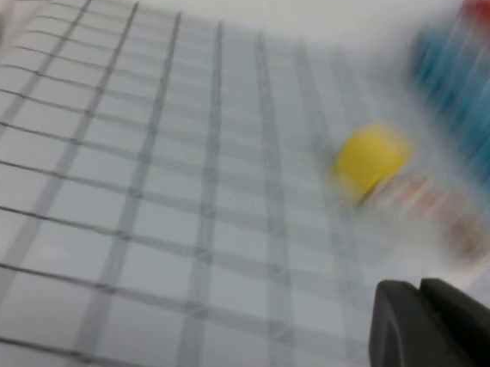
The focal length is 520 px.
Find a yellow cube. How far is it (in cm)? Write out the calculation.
Pixel: (369, 158)
Opposite edges: (348, 139), (389, 180)
Apparent span = √((389 − 348)² + (180 − 139)²) = 58 px
Actual span ≈ 4.5 cm
Depth = focal length × actual span ÷ apparent span = 520 × 4.5 ÷ 58 = 40.3 cm
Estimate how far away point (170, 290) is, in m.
0.271
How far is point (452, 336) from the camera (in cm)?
8.7
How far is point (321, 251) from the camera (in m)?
0.333
